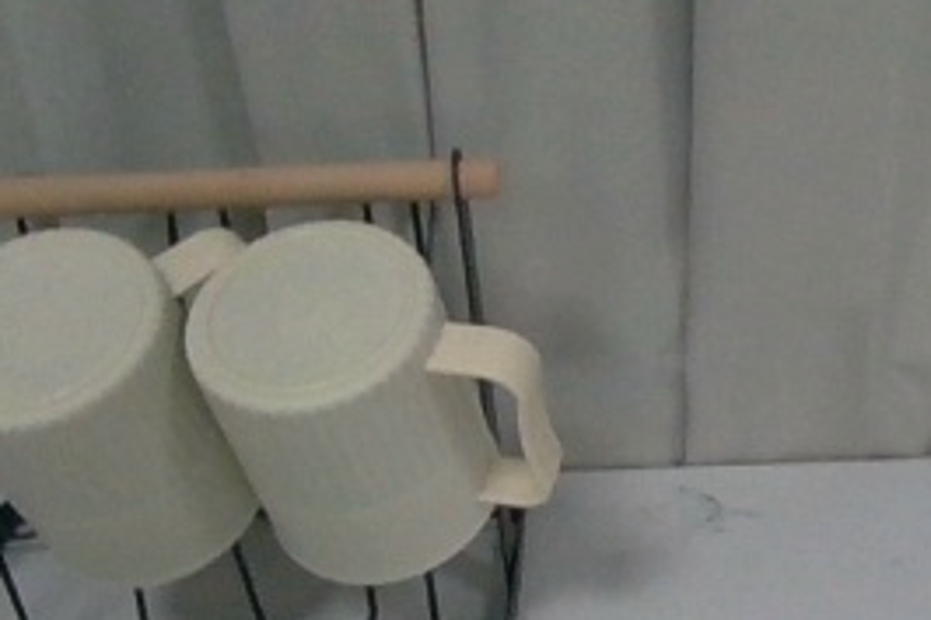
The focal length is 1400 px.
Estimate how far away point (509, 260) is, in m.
0.545
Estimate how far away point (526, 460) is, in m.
0.461
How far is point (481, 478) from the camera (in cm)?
45.4
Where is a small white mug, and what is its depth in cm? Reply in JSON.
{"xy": [50, 366], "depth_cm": 39.4}
